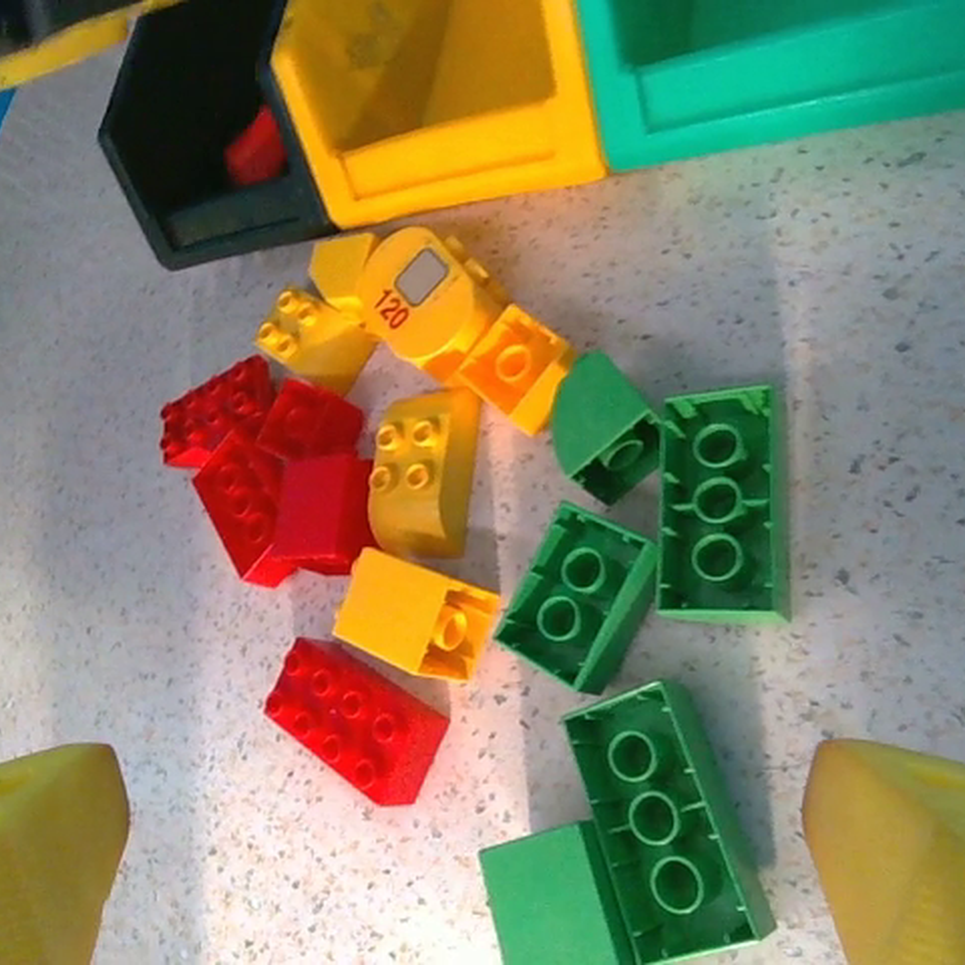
For someone standing across from the camera and looking straight back at it, is the red lego at <352, 718> to the right or left of the green brick at <682, 869>?
=> right
In a horizontally flipped copy of this photo, is the red lego at <352, 718> to the right or left of the green brick at <682, 869>?
=> right
Tearing strips off a print of this image starting at its top, which of the green brick at <682, 869> or the yellow brick at <405, 614> is torn away first?
=> the yellow brick
With pixel rows counted downward from the top edge, which has the smaller row number, the green brick at <682, 869> or the yellow brick at <405, 614>?
=> the yellow brick
